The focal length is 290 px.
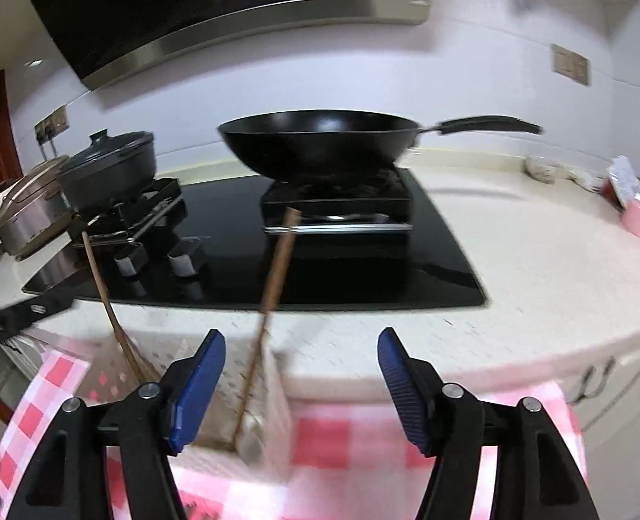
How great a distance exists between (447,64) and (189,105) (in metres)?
0.681

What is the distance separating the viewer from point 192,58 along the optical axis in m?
0.561

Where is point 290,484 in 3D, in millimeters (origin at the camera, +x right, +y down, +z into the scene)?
(-25, 214, 211)

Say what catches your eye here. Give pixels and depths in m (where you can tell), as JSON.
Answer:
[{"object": "black wok", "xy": [319, 143], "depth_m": 0.288}, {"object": "spoon", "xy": [274, 282]}, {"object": "pale perforated holder", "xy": [263, 403], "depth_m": 0.184}, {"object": "hood", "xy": [227, 17]}]

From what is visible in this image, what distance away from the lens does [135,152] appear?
0.419 m

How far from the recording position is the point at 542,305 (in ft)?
0.805

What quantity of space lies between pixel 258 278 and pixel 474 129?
0.372m

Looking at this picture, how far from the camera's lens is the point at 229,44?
542mm

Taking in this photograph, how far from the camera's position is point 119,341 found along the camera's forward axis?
0.641 feet

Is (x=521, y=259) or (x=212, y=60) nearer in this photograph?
(x=521, y=259)

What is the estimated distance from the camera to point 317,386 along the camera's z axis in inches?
8.77

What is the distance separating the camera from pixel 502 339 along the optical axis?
0.221 metres

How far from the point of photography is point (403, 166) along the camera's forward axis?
2.233ft

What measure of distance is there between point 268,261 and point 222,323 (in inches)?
4.12

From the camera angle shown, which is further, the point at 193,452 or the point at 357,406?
the point at 357,406

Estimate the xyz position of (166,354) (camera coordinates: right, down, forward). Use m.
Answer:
(-0.130, 0.080, 0.209)

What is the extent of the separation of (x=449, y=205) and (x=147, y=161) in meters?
0.571

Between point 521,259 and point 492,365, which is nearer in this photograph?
point 492,365
